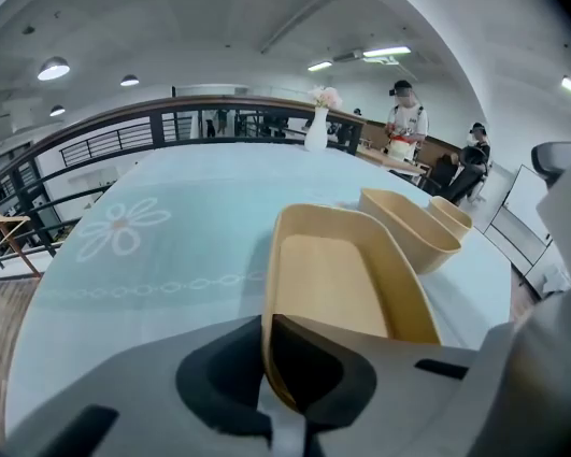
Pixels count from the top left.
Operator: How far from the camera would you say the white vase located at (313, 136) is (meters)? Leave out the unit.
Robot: 0.670
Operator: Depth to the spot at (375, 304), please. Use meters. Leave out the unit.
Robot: 0.145
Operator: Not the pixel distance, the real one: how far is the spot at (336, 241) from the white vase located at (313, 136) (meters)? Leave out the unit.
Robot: 0.641
